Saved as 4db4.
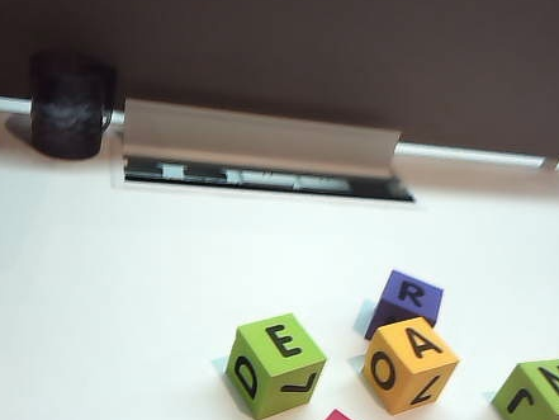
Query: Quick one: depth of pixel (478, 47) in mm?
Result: ~774 millimetres
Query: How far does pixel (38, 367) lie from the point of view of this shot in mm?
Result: ~406 millimetres
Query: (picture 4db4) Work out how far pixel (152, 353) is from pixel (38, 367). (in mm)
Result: ~81 millimetres
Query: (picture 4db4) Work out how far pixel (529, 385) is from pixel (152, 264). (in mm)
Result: ~335 millimetres
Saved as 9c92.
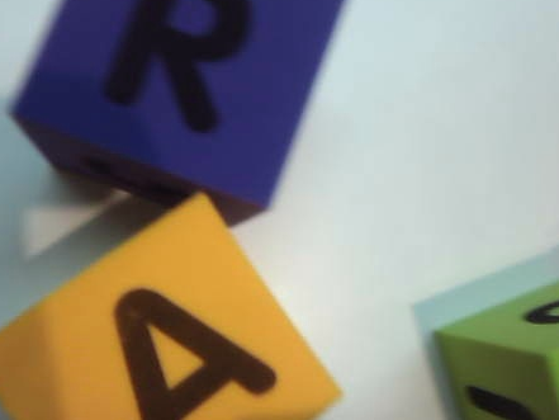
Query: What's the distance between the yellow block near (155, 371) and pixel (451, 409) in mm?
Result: ~108 millimetres
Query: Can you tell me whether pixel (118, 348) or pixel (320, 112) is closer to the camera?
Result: pixel (118, 348)
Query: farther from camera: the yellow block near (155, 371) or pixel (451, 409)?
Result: pixel (451, 409)
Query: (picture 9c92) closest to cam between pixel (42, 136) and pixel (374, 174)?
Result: pixel (42, 136)
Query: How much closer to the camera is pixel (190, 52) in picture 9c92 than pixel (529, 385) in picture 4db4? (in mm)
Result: 337 millimetres
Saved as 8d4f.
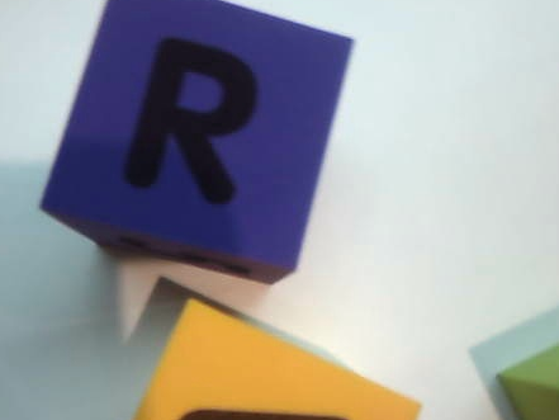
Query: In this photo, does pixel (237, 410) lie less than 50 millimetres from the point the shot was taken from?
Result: no
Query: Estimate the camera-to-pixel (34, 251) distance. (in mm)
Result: ~151 millimetres
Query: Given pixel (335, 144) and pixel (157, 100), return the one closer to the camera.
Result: pixel (157, 100)
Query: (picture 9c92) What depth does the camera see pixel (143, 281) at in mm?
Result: ~95 millimetres
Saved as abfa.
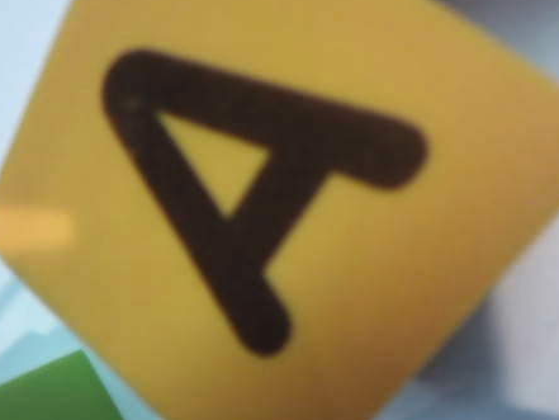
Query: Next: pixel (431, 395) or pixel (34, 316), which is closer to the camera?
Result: pixel (431, 395)
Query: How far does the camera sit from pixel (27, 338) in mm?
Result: ~133 millimetres
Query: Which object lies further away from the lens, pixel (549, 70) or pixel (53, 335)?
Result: pixel (53, 335)
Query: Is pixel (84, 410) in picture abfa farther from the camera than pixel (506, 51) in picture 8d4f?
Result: no
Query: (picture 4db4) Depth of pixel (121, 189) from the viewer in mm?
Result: ~620 millimetres
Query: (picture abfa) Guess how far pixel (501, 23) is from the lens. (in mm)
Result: ~86 millimetres
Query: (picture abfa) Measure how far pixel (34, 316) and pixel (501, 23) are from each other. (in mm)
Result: ~112 millimetres
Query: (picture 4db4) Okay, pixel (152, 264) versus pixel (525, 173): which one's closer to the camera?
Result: pixel (152, 264)
